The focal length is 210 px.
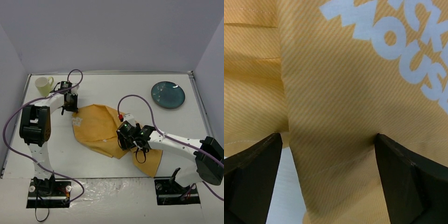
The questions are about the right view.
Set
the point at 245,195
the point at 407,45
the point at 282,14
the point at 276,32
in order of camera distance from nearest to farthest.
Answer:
the point at 245,195
the point at 282,14
the point at 407,45
the point at 276,32

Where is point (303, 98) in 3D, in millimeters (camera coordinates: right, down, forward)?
(-18, -8, 115)

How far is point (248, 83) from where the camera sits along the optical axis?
0.139 meters

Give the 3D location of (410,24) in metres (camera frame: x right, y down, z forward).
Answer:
(0.046, -0.054, 0.129)

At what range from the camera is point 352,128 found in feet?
0.424

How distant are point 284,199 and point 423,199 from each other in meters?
0.176

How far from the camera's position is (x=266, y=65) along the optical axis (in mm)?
164

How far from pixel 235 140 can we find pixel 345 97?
98mm

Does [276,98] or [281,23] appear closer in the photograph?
[281,23]

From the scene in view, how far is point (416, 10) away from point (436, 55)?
1.28 inches

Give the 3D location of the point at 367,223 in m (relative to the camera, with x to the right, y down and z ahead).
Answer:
(0.033, 0.118, 0.222)

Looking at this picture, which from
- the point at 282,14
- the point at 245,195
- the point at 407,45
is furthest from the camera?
the point at 407,45

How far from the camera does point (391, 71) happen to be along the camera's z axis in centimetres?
13.0

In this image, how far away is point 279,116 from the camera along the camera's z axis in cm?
14.3

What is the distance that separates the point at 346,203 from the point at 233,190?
0.098 metres

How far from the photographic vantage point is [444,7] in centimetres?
13.9

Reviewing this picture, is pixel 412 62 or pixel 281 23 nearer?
pixel 281 23

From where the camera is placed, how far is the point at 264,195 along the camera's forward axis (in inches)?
4.40

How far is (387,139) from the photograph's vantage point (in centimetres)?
12.9

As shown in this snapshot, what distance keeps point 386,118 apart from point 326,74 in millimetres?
50

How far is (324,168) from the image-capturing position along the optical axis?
13.2 centimetres

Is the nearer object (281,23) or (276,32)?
(281,23)

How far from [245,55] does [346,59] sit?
92 millimetres
